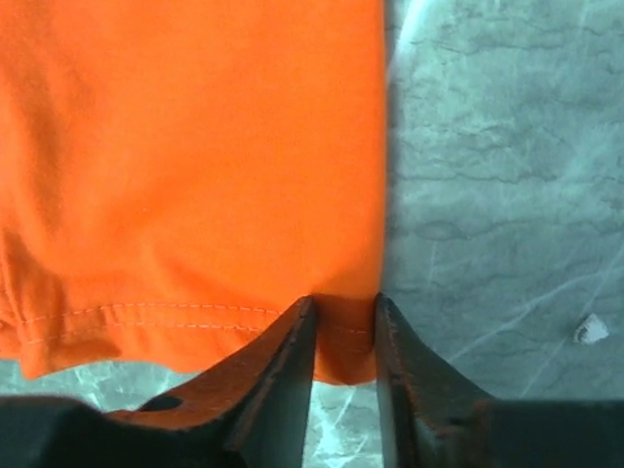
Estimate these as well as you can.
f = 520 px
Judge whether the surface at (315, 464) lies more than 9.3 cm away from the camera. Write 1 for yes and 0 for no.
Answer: 1
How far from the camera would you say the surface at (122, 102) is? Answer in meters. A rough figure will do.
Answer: about 0.14 m
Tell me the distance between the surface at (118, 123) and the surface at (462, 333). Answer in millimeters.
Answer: about 112 mm
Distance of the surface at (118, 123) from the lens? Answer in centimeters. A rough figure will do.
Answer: about 15 cm
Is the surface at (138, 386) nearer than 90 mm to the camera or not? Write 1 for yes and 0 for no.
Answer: 0
